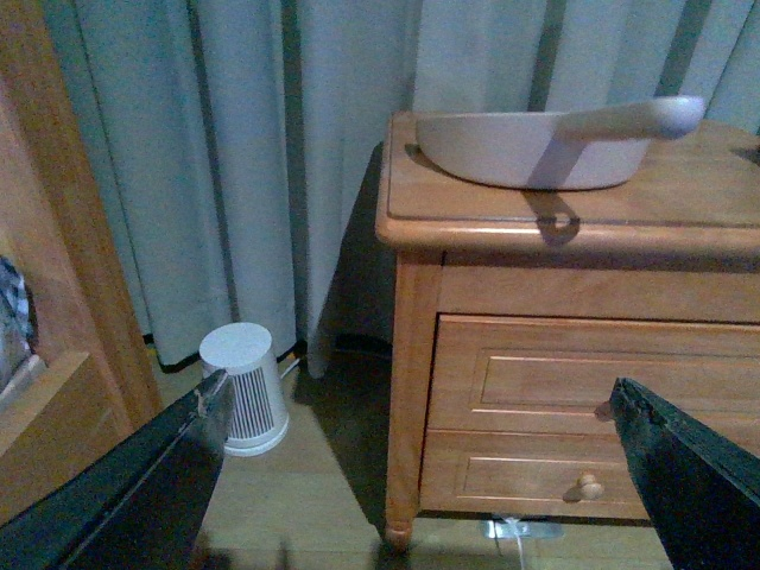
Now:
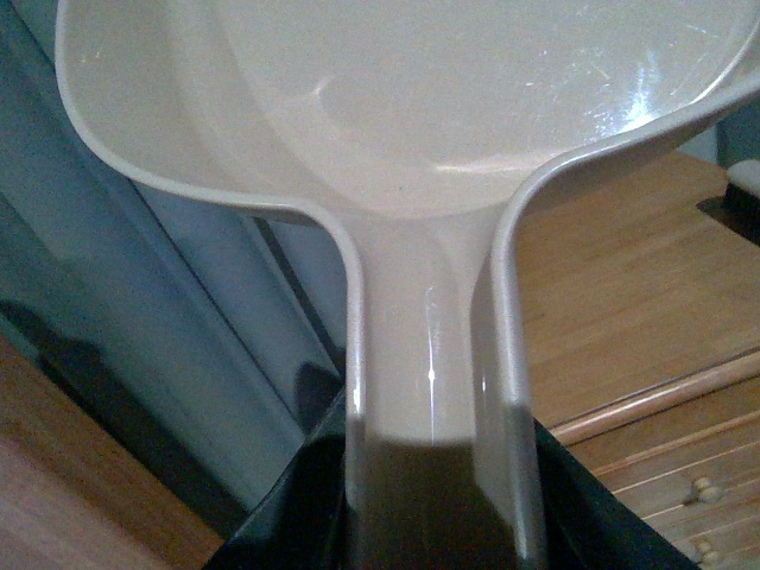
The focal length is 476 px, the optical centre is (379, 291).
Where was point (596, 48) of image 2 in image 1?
out of view
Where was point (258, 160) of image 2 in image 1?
out of view
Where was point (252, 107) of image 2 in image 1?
out of view
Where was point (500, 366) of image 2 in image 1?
moved
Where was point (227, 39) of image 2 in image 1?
out of view
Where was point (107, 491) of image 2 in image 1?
[48, 149]
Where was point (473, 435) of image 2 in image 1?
moved
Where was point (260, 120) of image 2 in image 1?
out of view
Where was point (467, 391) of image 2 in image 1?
moved
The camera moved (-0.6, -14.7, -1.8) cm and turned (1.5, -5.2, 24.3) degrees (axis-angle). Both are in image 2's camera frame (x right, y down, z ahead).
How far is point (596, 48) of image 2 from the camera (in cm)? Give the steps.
Match in image 1: out of view, so can't triangulate
Depth by eye ≈ 14.9 cm
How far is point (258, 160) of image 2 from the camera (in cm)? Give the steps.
Match in image 1: out of view, so can't triangulate
Depth by eye ≈ 17.5 cm
